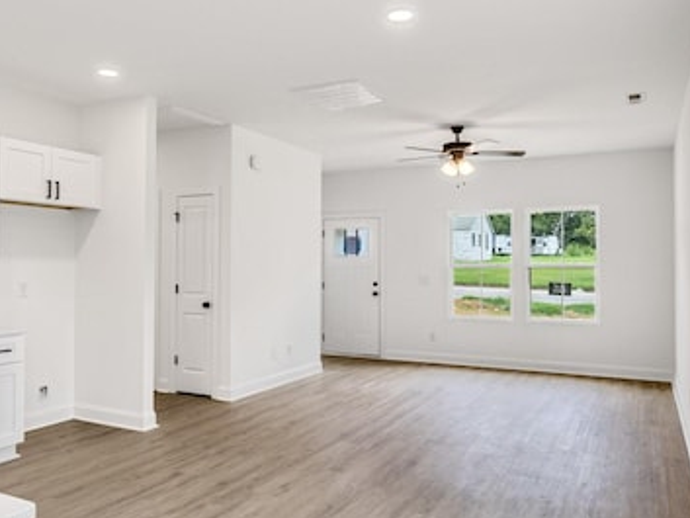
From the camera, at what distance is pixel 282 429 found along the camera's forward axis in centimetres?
516

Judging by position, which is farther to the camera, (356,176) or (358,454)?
(356,176)

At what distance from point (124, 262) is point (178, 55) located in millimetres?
1770

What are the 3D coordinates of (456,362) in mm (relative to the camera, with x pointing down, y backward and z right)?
(1351, -8676, 1431)

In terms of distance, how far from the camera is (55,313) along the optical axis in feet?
16.9

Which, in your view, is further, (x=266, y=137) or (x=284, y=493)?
(x=266, y=137)

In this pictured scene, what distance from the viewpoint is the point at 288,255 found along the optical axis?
7.13 meters

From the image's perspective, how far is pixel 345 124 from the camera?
619cm

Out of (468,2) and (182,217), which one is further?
(182,217)

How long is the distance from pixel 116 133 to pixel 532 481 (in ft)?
13.0

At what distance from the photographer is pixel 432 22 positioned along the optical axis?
144 inches

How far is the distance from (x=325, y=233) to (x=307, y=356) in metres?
2.51

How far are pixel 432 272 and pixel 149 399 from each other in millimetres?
4804

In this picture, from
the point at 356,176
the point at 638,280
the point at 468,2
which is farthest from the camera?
the point at 356,176

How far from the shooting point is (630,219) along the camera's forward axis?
7906 millimetres

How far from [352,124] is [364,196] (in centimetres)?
316

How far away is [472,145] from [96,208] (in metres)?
3.89

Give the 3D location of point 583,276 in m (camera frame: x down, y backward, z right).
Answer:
(0.21, -8.16, 2.86)

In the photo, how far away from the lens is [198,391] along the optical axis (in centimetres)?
629

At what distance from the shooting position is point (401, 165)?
882 centimetres

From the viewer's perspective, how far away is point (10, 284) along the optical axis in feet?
15.6

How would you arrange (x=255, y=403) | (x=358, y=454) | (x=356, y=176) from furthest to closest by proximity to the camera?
(x=356, y=176) → (x=255, y=403) → (x=358, y=454)

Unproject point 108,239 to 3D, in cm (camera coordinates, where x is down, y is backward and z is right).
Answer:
(-16, -515, -192)
